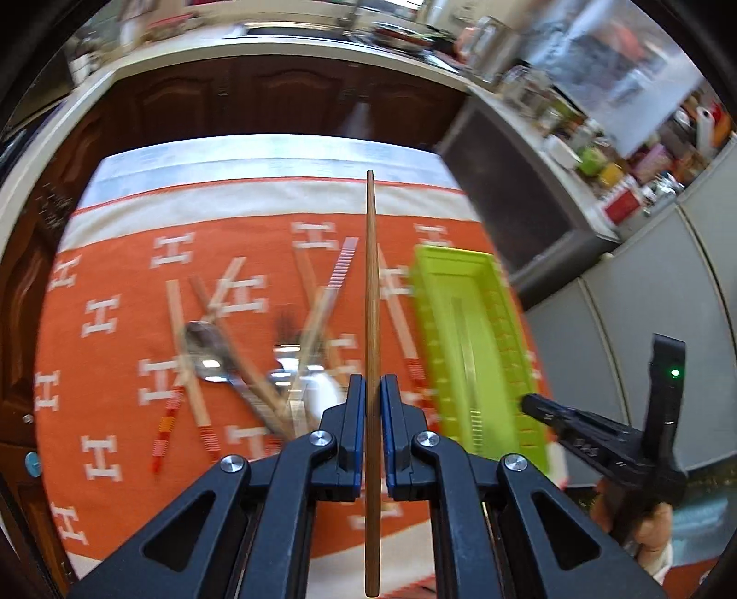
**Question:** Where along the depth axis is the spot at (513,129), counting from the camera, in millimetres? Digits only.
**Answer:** 576

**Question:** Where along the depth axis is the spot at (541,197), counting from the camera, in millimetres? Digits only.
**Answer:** 589

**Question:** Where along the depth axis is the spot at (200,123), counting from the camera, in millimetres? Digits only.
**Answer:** 568

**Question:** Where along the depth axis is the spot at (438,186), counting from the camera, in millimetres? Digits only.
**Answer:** 466

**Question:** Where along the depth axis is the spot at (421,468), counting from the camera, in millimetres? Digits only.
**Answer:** 71

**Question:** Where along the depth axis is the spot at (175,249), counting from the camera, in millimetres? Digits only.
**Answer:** 264

